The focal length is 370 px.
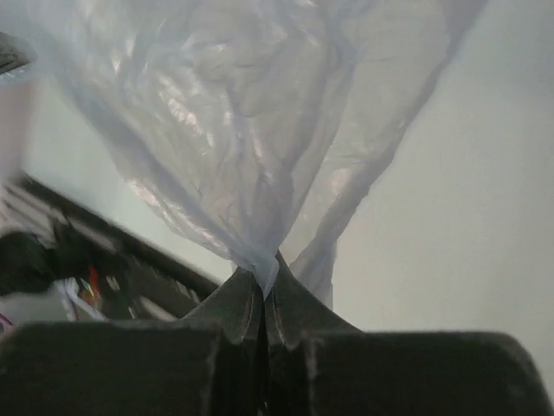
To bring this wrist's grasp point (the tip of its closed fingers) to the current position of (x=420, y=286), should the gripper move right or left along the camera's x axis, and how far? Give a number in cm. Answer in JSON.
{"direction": "right", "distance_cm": 13.7}

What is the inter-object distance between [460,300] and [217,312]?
1.010 ft

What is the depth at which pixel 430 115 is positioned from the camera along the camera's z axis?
0.338 m

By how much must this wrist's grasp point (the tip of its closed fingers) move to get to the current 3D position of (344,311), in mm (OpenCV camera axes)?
(74, 89, 233)

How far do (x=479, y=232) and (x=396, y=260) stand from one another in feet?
0.245

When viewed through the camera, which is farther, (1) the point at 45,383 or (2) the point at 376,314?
(2) the point at 376,314

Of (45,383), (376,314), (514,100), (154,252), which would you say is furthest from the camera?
(154,252)

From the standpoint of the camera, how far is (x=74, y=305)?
0.629 m

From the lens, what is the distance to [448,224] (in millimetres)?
332

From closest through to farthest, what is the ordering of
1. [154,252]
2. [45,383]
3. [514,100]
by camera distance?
[45,383] → [514,100] → [154,252]

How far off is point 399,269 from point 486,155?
0.408 feet

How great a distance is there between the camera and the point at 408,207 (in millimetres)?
349

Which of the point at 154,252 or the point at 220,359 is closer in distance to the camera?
the point at 220,359

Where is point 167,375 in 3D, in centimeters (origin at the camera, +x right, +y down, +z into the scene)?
(-0.9, 1.4, 3.0)

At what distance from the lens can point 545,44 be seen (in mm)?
295

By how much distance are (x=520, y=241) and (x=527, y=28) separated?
0.171m

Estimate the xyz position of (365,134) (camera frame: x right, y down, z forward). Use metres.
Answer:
(0.084, -0.069, 0.357)

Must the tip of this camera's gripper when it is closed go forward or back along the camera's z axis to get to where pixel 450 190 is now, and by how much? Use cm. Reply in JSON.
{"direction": "forward", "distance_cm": 18.1}

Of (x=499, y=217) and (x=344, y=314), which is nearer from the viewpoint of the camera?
(x=499, y=217)

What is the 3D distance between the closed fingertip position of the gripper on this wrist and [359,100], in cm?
24.9

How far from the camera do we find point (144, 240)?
0.538 m

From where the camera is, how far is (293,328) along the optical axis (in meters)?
0.071

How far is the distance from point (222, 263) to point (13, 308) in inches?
20.45

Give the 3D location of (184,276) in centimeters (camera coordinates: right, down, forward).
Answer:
(-12.4, 9.1, 49.7)

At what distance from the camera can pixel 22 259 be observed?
491mm

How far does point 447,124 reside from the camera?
1.085 feet

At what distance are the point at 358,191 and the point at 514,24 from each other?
0.186m
